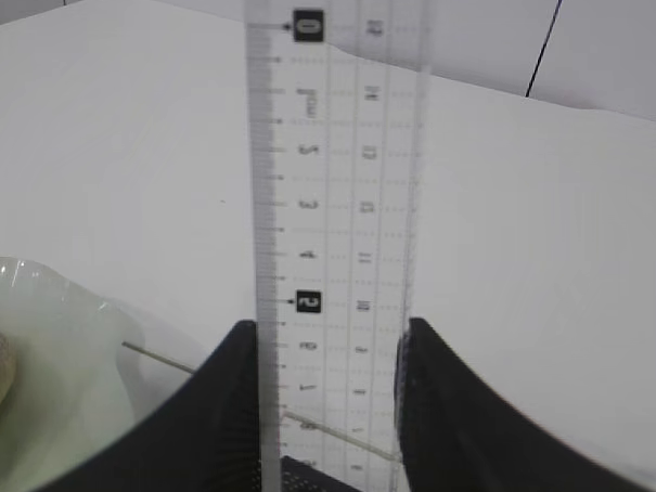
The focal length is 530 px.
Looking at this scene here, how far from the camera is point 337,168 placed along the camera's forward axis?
97 mm

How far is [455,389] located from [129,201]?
0.416 metres

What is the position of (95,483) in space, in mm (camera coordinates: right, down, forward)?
(-28, 28, 65)

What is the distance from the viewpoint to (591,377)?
34.9 cm

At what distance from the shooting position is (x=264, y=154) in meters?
0.096

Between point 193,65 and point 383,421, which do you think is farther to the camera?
point 193,65

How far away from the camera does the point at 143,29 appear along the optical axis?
0.769 metres

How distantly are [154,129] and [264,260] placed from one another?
49.3 centimetres

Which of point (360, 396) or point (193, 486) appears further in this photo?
point (360, 396)

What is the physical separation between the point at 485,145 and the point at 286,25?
535 millimetres

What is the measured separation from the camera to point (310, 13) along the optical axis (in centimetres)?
8.7

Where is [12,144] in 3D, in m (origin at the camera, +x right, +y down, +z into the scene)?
(-0.297, -0.096, 0.505)

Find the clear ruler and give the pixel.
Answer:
[336,199]

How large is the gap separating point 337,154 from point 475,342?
296 mm

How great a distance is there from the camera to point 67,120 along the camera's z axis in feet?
1.801

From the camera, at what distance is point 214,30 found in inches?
31.02

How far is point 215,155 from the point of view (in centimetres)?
52.0

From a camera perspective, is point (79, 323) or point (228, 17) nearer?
point (79, 323)
